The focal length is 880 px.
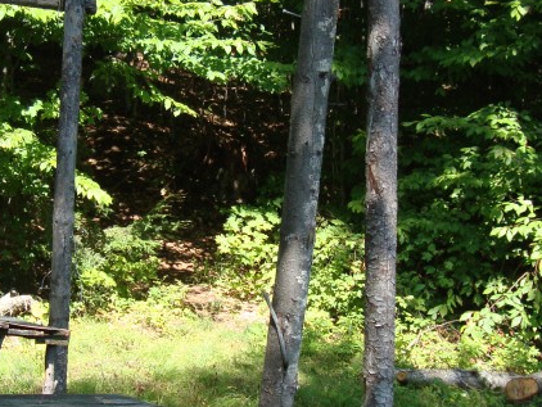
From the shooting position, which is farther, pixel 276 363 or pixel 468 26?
pixel 468 26

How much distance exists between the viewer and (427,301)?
33.2 ft

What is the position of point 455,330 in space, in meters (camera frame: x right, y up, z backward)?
(2.00, -1.39, -9.91)

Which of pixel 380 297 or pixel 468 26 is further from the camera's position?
pixel 468 26

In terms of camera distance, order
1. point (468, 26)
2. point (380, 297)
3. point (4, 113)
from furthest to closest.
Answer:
point (468, 26)
point (4, 113)
point (380, 297)

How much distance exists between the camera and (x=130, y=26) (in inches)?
346

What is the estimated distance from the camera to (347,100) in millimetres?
12368

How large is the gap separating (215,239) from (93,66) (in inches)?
122

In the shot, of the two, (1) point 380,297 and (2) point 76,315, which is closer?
(1) point 380,297

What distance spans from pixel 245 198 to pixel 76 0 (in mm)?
8273

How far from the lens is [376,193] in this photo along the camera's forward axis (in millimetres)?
2796

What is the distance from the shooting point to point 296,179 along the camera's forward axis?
9.80ft

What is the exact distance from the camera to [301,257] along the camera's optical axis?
301cm

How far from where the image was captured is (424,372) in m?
8.37

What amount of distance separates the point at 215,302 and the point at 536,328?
362 centimetres

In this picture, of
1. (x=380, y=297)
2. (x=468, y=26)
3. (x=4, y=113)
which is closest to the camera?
(x=380, y=297)

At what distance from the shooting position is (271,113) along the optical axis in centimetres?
1410

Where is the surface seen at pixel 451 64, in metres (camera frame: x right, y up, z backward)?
(2.04, 1.59, -10.37)

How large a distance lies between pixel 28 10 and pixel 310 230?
6478mm

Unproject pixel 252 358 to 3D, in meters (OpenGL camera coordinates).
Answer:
(-0.19, -1.48, -8.44)

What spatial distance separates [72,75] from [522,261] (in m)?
6.35

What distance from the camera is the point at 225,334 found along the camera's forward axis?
30.9 ft

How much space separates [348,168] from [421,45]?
6.07 ft
